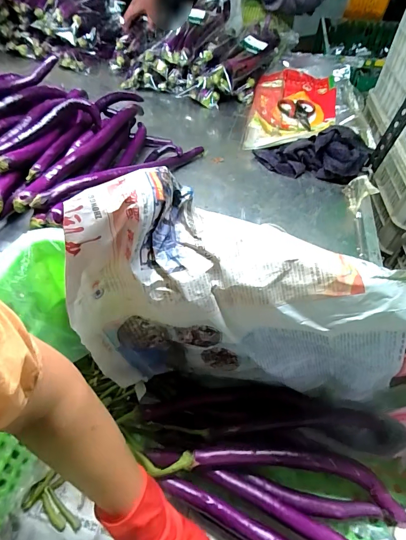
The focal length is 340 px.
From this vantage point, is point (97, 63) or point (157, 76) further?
point (97, 63)

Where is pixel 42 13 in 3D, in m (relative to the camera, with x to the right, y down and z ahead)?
(-0.488, -0.781, 1.018)

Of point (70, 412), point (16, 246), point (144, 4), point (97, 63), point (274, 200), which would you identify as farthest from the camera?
point (144, 4)

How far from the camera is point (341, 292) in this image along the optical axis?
367 millimetres

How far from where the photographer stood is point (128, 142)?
0.761 m

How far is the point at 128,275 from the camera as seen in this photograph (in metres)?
0.411

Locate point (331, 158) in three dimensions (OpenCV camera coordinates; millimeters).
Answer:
(254, -220, 661)

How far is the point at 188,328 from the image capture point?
47.7 cm

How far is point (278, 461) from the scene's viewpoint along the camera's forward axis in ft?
1.610

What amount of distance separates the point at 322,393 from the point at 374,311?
22.8cm

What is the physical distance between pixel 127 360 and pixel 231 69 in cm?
77.2

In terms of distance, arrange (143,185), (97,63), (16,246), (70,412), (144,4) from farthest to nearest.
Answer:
(144,4) → (97,63) → (16,246) → (143,185) → (70,412)

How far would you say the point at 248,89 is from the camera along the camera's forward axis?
0.927m

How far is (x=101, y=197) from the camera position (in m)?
0.331

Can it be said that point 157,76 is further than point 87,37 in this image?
No

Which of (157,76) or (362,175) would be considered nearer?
(362,175)

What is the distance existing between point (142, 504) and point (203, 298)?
0.737ft

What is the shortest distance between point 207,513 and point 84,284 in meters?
0.358

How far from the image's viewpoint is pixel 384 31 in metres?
1.500

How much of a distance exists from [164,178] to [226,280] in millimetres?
132

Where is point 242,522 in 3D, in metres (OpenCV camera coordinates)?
(0.053, 0.338, 0.448)

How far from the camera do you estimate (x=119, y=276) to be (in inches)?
16.14

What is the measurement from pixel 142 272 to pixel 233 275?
10.2 cm
